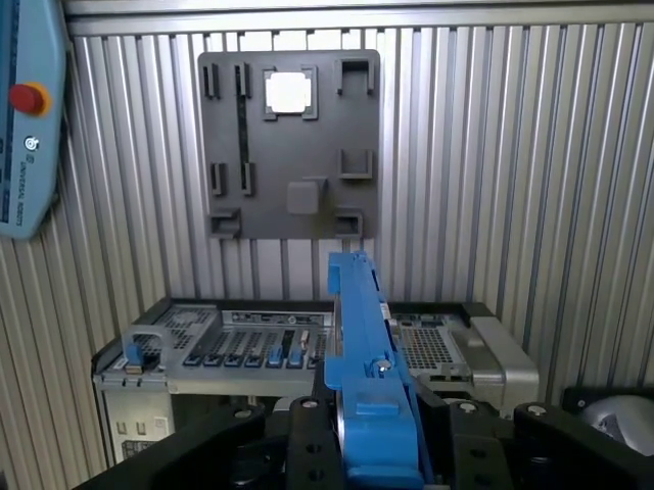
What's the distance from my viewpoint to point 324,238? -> 497 mm.
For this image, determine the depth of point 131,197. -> 499 mm.
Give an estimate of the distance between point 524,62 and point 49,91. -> 534 mm.
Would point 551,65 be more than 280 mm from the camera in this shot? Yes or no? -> Yes.
